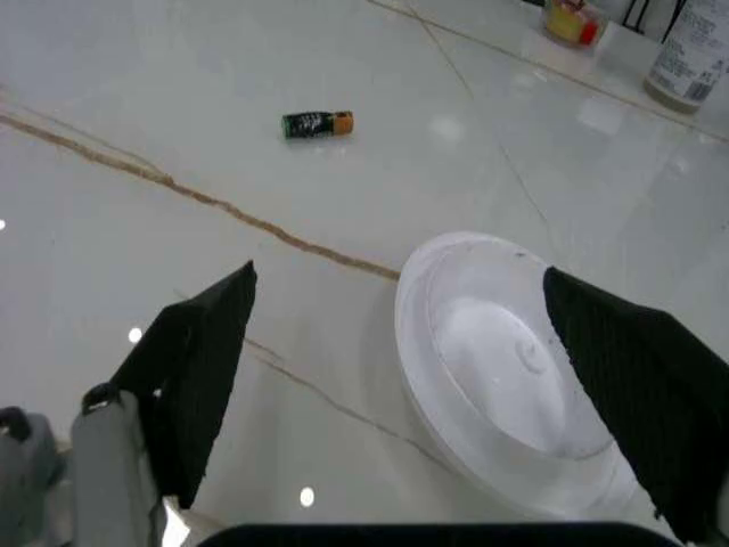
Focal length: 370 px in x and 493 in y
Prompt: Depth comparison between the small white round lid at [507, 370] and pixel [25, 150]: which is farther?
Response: Pixel [25, 150].

